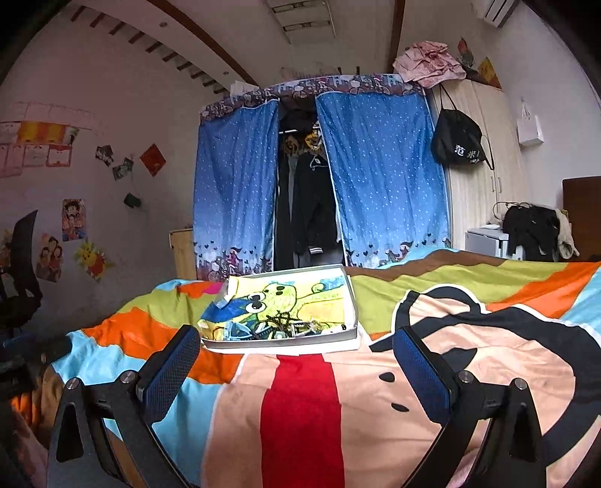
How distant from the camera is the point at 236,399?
1.029ft

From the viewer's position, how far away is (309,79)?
3.761 ft

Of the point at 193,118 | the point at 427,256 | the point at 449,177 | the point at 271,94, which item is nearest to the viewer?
the point at 427,256

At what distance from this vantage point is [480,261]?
597 mm

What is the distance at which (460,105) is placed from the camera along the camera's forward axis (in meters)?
0.902

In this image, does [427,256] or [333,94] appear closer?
[427,256]

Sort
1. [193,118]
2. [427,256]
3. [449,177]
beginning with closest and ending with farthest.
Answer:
1. [427,256]
2. [449,177]
3. [193,118]

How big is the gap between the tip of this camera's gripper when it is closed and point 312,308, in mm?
436

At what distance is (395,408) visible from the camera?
251 millimetres

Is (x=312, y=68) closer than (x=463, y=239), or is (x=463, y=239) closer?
(x=463, y=239)

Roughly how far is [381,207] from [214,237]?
108.2 centimetres

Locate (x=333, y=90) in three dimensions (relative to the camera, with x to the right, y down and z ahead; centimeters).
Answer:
(22.8, -105.8, 112.9)

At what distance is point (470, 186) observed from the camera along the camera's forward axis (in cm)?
105.7

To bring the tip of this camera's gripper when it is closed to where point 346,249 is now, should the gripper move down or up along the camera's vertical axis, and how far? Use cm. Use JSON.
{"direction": "up", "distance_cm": 10.3}

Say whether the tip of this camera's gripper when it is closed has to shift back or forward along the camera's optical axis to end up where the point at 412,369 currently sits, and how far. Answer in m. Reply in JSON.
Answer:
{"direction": "back", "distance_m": 0.047}

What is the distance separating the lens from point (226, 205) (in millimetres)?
1438

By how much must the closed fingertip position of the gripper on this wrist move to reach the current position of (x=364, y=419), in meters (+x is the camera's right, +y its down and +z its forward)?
(0.091, 0.176, 0.120)

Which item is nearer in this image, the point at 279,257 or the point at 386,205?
the point at 386,205

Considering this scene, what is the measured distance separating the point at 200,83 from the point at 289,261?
365.6 centimetres

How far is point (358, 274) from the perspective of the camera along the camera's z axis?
2.212 ft

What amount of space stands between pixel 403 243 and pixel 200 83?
3.992 metres

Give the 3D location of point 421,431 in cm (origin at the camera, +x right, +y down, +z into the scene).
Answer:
(15.9, 21.6, 20.1)

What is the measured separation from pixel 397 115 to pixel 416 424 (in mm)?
1447

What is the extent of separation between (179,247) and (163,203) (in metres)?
1.049

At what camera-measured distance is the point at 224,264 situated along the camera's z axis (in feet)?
4.920

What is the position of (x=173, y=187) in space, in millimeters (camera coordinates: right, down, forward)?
(-1575, -955, 2555)

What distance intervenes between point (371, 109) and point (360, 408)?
1.446m
